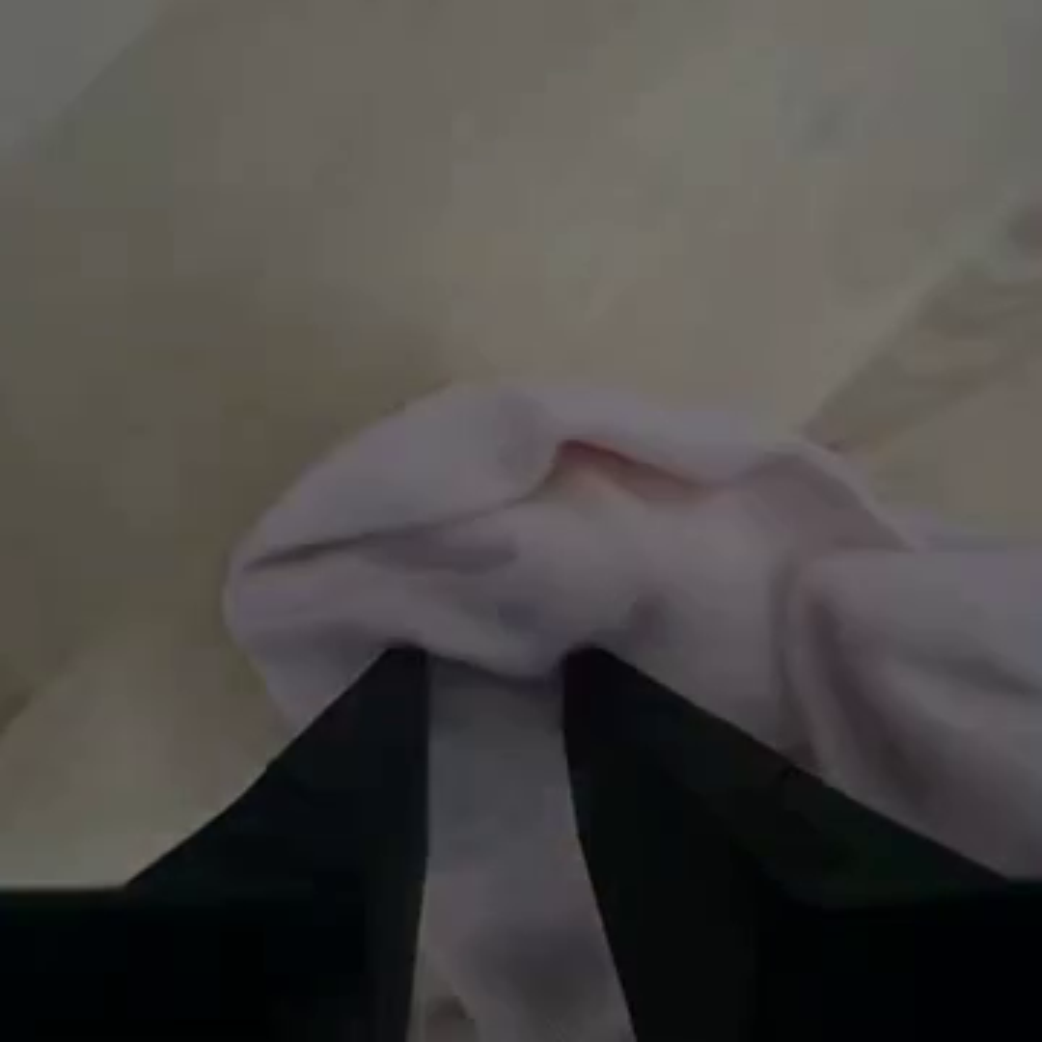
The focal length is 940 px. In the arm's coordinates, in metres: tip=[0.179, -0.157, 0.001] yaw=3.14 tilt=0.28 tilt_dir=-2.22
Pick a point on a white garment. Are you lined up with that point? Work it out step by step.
White garment: at (1005, 690)
Spot straight below the gripper: (499, 694)
Error right in the image ≈ 0.061 m
Error up in the image ≈ -0.001 m
Image right, in the arm's axes = (cos(yaw), sin(yaw)) = (cos(3.14), sin(3.14)) = (-1.000, 0.002)
Image up, in the arm's axes = (-sin(yaw), cos(yaw)) = (-0.002, -1.000)
Move = error right · image right + error up · image up = 0.061 · (-1.000, 0.002) + (-0.001) · (-0.002, -1.000) = (-0.061, 0.001) m
Goal = tip + move = (0.179, -0.157) + (-0.061, 0.001) = (0.118, -0.156) m
Distance to move = √((-0.061)² + 0.001²) = 0.061 m
Lined up (within 0.02 m)? 0.061 ≥ 0.02, so no
